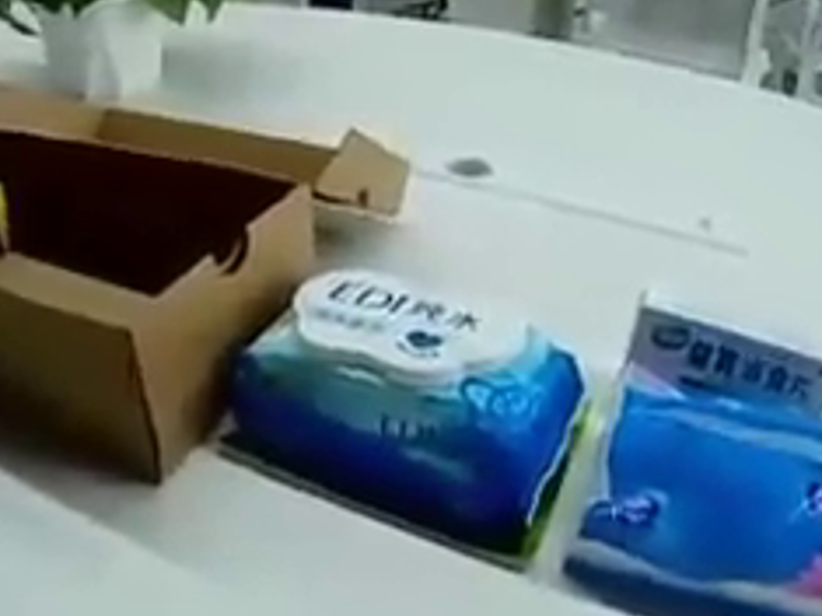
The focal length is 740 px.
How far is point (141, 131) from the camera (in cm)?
61.8
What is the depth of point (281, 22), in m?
1.14
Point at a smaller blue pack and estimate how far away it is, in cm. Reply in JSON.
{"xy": [414, 400], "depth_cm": 29.9}
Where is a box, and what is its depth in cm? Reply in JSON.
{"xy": [155, 253], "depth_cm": 46.1}
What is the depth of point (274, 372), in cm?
32.6
